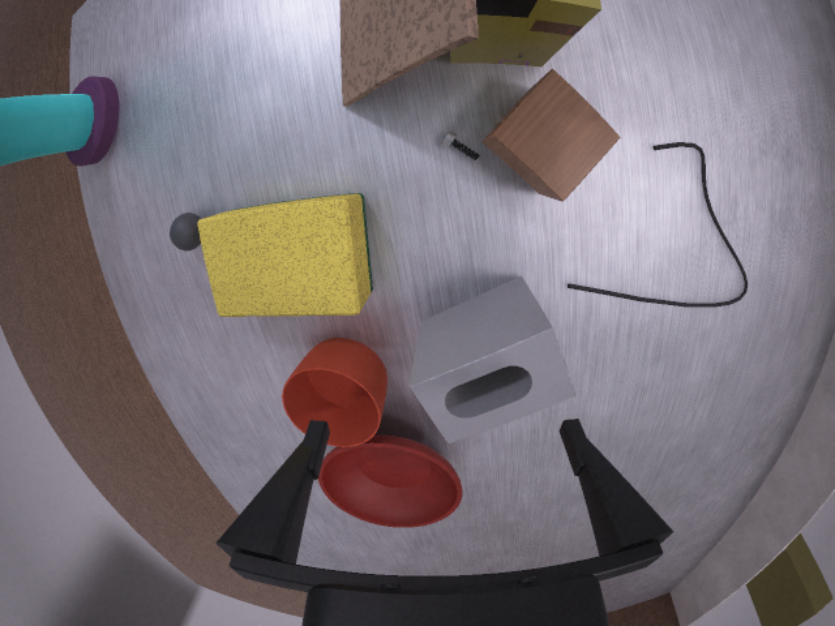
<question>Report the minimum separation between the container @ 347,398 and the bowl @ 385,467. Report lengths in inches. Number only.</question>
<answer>0.2</answer>
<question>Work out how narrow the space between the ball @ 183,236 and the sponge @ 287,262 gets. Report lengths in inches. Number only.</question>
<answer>0.7</answer>
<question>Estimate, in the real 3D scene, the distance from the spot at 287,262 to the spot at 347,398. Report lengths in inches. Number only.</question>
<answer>5.3</answer>
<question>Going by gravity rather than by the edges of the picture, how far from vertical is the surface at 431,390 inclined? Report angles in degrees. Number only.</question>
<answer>90</answer>
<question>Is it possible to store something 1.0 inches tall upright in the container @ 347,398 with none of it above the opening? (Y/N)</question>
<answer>Y</answer>
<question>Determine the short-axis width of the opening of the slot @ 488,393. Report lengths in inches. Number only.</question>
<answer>0.9</answer>
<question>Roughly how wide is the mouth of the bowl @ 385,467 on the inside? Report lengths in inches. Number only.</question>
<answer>4.8</answer>
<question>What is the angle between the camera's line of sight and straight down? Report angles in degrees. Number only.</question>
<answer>25</answer>
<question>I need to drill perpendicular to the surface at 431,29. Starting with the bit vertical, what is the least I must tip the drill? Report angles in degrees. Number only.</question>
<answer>55</answer>
